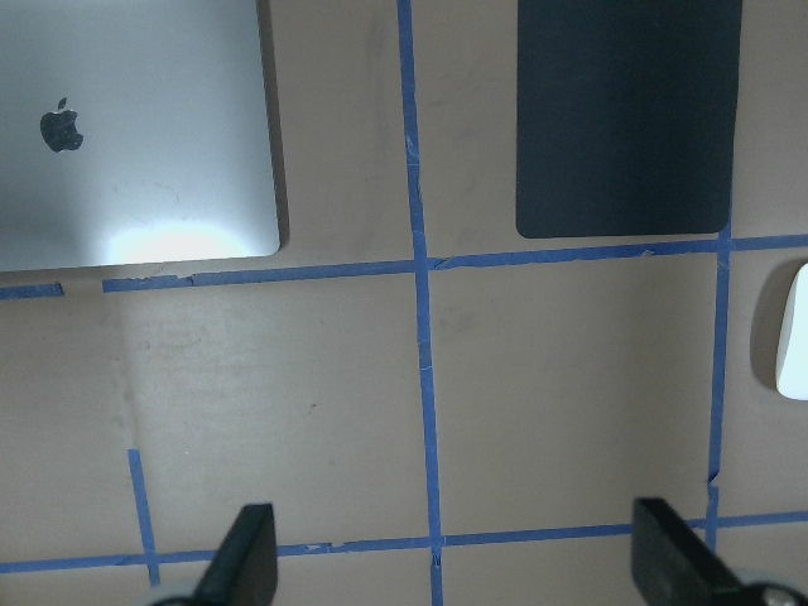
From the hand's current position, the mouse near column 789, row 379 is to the right.
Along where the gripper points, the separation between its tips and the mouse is 30.4 cm.
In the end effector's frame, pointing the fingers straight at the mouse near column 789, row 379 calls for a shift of 29.2 cm to the right and 3.7 cm down.
